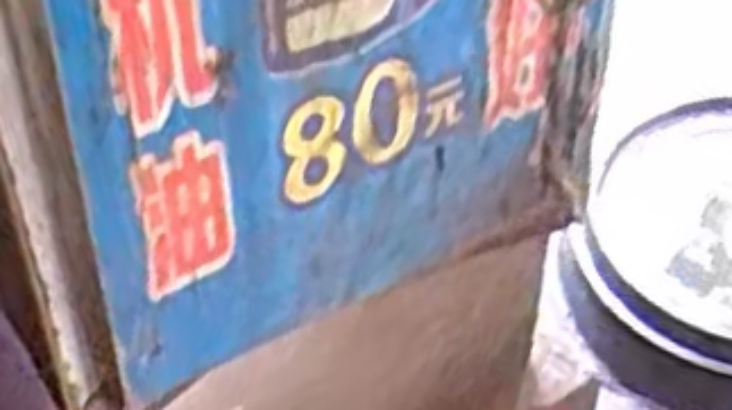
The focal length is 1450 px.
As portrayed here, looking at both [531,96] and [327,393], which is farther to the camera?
[327,393]

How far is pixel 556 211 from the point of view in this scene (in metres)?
1.310

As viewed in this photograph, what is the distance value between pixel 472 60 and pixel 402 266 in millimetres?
198

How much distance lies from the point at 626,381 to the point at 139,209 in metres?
0.858

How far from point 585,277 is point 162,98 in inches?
32.66

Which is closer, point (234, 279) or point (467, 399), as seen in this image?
point (234, 279)

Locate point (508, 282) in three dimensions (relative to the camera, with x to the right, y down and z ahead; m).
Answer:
(0.133, 0.073, 1.383)

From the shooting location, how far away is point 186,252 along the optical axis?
1076 millimetres

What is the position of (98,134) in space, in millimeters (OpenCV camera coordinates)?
(-179, -47, 965)

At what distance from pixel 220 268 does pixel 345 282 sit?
13.4 cm

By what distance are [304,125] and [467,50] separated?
13.9 cm

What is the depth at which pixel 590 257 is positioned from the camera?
1.665 m

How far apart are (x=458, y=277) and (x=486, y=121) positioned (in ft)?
0.716

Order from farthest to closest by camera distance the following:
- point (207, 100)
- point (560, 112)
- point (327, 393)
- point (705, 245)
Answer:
1. point (705, 245)
2. point (327, 393)
3. point (560, 112)
4. point (207, 100)

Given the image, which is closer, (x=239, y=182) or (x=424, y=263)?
(x=239, y=182)

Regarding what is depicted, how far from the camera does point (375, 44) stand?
1.057 m

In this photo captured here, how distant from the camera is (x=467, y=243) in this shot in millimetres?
1266

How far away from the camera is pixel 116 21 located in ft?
2.996

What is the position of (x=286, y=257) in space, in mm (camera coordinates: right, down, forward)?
(-63, 41, 1155)

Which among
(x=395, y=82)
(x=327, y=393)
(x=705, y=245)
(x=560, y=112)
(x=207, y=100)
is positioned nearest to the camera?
(x=207, y=100)

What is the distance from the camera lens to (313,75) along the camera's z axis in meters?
1.040

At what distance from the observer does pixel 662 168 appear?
1.831 m

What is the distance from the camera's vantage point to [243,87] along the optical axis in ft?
3.280
